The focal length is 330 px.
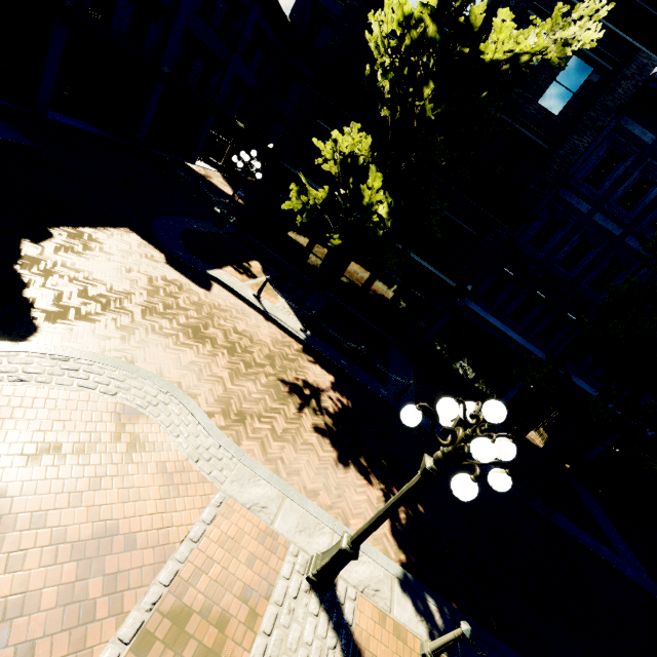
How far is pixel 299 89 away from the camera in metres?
24.7

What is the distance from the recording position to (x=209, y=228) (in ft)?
47.2

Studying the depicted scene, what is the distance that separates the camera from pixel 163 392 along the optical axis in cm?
602

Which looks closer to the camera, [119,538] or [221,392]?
[119,538]

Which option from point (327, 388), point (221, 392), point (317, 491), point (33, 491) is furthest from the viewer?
point (327, 388)

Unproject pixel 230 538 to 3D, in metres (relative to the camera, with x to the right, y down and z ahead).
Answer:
(-1.37, 2.93, 4.59)

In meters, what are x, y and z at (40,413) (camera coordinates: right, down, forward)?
(-4.01, 1.18, 4.57)

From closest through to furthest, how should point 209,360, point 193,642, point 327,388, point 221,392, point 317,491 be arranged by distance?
point 193,642
point 317,491
point 221,392
point 209,360
point 327,388

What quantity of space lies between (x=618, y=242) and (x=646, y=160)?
3099 millimetres

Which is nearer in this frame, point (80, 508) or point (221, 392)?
point (80, 508)

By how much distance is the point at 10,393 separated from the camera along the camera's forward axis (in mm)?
4562

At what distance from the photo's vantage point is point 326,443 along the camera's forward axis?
7562mm

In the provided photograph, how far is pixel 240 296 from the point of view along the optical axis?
10.9m

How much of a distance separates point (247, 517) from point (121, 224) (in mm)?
9762

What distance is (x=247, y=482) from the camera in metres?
5.41

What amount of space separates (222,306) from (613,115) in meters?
15.8

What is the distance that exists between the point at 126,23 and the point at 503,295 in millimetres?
20665

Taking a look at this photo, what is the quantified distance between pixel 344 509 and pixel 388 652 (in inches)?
82.2

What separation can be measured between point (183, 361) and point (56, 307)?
8.09 ft

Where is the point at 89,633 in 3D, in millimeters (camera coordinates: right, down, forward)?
(-2289, 2929, 3150)

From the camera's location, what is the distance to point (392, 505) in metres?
4.16

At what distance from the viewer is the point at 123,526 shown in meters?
3.98

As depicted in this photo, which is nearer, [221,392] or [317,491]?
[317,491]
